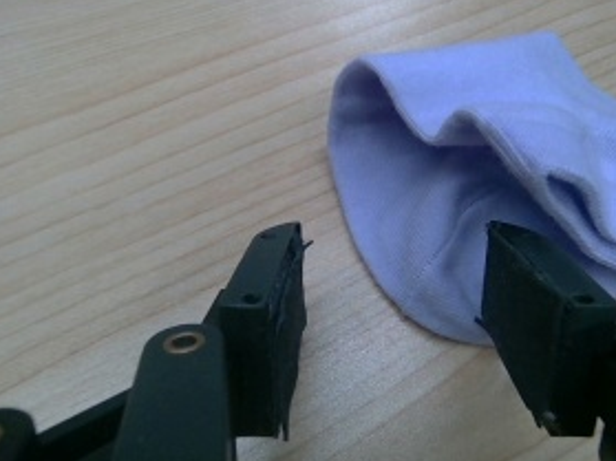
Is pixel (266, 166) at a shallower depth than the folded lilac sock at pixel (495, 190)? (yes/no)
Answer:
no
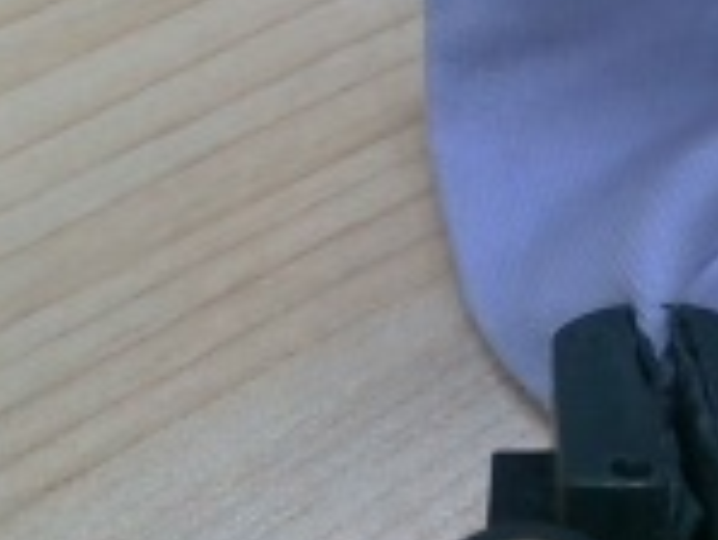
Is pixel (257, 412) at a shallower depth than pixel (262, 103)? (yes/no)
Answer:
yes
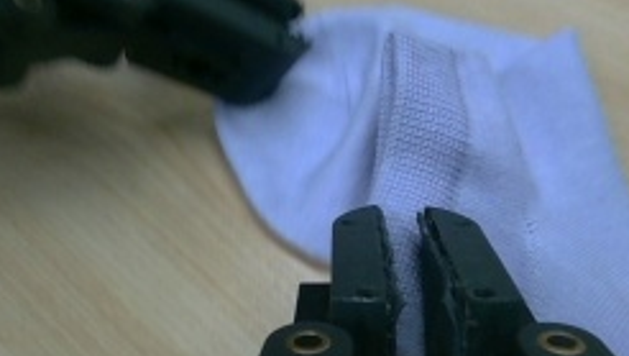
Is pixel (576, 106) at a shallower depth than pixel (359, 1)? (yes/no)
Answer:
yes
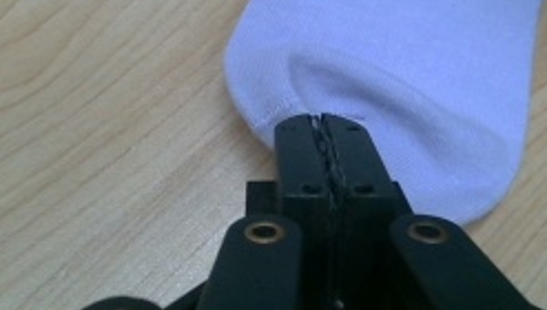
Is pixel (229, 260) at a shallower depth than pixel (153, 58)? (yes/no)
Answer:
yes
